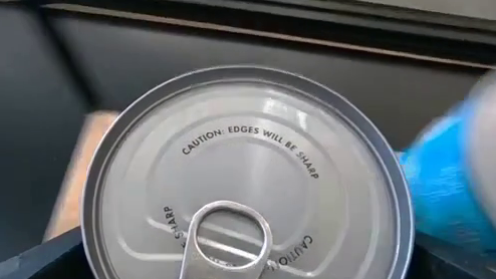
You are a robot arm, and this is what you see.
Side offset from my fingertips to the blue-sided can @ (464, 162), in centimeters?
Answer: 6.1 centimeters to the right
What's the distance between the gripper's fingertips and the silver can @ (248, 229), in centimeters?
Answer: 2.9 centimeters
